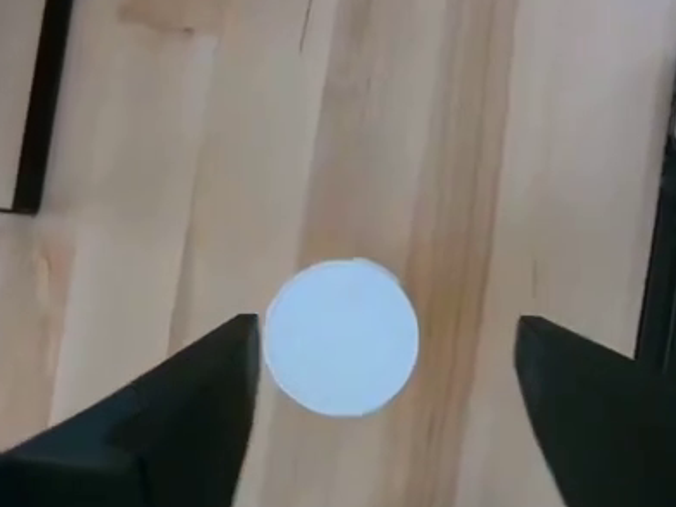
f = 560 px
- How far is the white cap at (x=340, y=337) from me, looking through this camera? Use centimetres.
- Depth: 16.3 centimetres.
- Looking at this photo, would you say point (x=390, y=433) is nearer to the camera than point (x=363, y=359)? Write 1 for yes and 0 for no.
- 0
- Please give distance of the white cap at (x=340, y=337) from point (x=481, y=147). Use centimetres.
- About 10.9 centimetres apart.
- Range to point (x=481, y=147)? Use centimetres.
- 22.7 centimetres, roughly.
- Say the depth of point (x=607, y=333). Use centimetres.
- Depth: 22.8 centimetres.
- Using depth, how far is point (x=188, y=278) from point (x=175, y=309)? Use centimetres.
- My estimate is 1.4 centimetres.
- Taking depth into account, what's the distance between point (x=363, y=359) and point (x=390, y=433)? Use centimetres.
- Around 8.0 centimetres.
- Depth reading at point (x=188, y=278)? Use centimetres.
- I'd say 22.7 centimetres.
